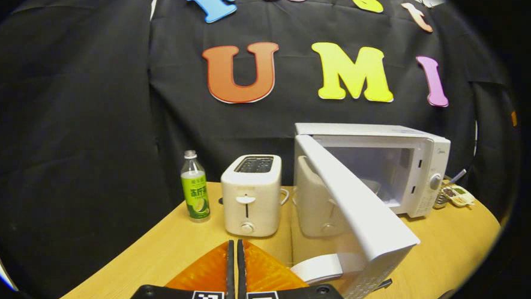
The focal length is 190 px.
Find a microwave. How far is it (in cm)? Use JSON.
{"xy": [385, 157], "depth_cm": 43.5}
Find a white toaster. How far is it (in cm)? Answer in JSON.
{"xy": [252, 173], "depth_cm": 38.5}
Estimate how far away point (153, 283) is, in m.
0.240
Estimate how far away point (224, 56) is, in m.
0.656
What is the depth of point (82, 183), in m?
0.479
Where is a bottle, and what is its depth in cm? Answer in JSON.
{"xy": [193, 173], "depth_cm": 41.8}
